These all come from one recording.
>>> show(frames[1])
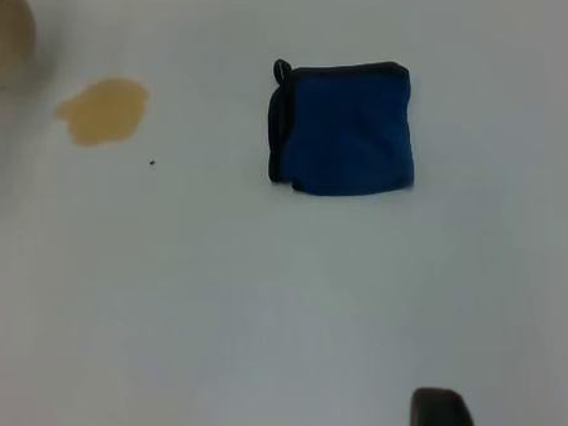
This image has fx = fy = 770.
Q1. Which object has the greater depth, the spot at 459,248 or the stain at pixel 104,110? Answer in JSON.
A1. {"result": "stain at pixel 104,110"}

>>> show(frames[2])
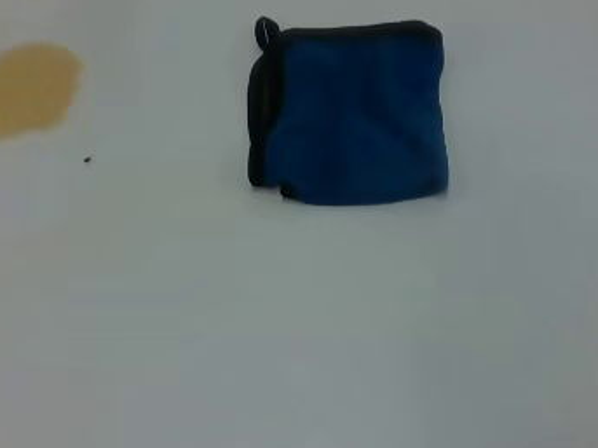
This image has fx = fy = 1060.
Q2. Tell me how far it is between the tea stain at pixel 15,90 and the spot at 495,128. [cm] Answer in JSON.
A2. {"result_cm": 28.6}

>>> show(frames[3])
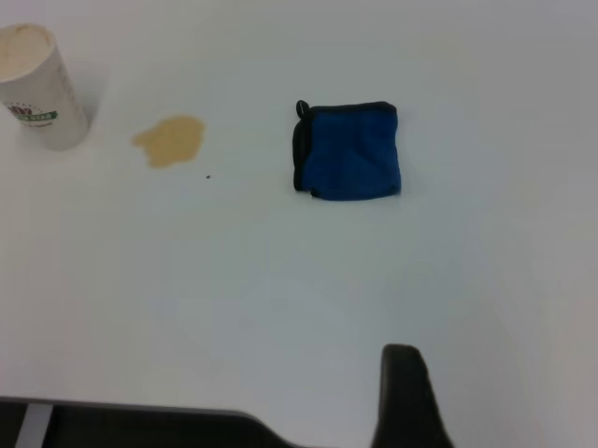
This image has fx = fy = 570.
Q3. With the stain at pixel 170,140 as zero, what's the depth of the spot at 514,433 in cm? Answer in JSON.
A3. {"result_cm": -19.7}

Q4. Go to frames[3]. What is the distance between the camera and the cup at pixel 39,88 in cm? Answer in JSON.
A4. {"result_cm": 55.4}

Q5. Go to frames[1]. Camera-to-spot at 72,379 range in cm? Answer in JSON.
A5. {"result_cm": 51.7}

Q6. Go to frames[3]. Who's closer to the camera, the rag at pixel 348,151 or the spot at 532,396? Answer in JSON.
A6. {"result": "spot at 532,396"}

